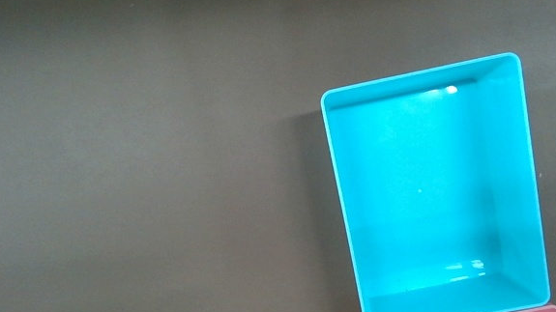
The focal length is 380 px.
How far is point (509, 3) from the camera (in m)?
0.517
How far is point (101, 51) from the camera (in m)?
0.533
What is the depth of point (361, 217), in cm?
56.0
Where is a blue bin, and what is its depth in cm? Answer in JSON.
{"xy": [430, 145], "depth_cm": 54.6}
